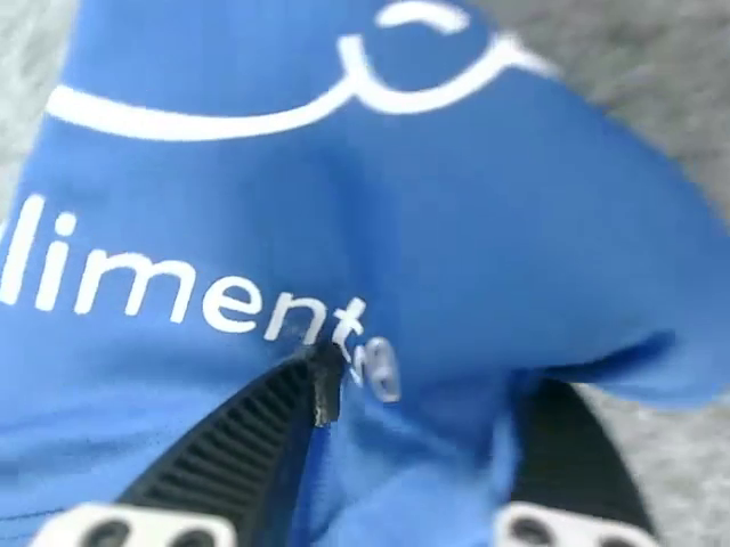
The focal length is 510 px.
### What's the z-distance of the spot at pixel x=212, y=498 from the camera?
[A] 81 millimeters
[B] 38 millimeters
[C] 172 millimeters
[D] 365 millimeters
[A]

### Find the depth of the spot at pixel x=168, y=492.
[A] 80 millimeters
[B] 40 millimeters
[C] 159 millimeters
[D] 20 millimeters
[A]

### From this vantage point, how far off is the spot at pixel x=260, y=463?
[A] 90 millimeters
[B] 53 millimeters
[A]

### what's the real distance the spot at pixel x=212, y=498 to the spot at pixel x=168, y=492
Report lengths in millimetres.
7 millimeters

